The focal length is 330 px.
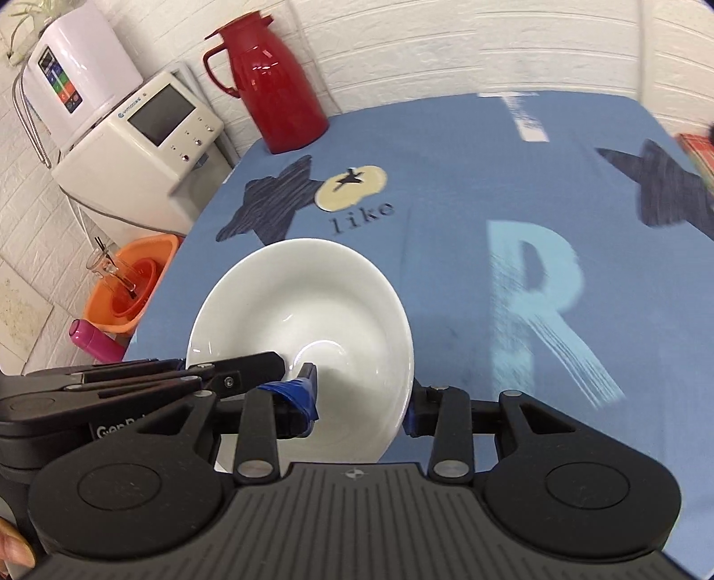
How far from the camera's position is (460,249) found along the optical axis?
0.333 m

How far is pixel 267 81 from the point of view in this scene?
506 millimetres

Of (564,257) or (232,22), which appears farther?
(232,22)

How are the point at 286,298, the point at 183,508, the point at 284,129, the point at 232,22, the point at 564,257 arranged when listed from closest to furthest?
the point at 183,508 < the point at 286,298 < the point at 564,257 < the point at 232,22 < the point at 284,129

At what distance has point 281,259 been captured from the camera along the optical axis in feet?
0.488

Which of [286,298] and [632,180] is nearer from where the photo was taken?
[286,298]

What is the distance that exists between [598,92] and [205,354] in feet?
2.448

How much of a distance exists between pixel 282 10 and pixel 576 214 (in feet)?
2.011

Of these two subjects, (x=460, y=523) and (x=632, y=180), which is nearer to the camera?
(x=460, y=523)

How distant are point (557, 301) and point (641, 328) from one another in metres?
0.089

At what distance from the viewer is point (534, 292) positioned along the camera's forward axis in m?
0.276

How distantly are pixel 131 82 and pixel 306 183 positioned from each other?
0.501m

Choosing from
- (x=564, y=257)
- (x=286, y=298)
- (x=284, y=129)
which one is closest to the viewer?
(x=286, y=298)

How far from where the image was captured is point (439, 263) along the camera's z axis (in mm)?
331

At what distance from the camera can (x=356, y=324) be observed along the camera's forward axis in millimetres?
147

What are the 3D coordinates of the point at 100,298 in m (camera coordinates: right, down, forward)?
(-0.702, 0.024, 0.719)

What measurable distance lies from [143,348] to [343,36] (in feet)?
2.100

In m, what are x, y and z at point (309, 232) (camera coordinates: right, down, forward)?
(-0.061, -0.075, 0.429)

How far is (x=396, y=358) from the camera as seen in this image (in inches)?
4.78

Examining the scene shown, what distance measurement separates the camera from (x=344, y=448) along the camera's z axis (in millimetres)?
128

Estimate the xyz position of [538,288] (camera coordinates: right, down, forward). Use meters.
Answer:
(0.167, -0.002, 0.277)

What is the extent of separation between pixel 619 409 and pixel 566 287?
0.404ft

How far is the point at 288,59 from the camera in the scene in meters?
0.498
